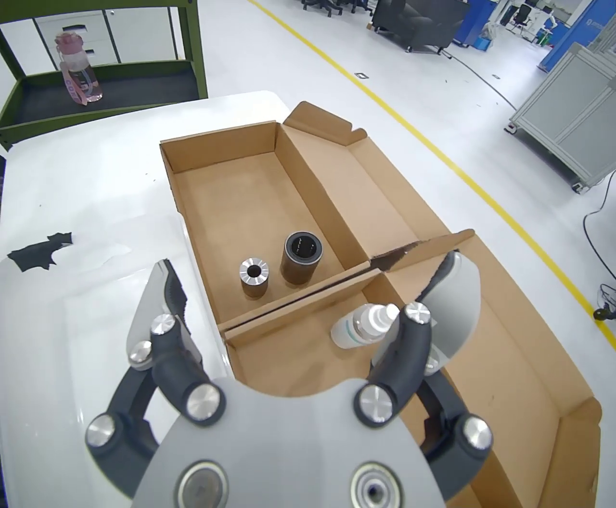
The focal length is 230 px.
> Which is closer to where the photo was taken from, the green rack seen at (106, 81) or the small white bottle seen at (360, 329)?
Pretty sure it's the small white bottle.
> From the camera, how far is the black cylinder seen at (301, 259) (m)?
Roughly 0.287 m from the viewpoint.
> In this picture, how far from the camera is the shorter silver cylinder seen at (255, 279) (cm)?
Approximately 29.1 cm.
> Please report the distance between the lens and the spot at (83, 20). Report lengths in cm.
Somewhere near 113.4 cm.
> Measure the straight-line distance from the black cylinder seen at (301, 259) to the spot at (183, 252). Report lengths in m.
Estimated: 0.184 m.
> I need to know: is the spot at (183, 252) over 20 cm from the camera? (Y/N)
Y
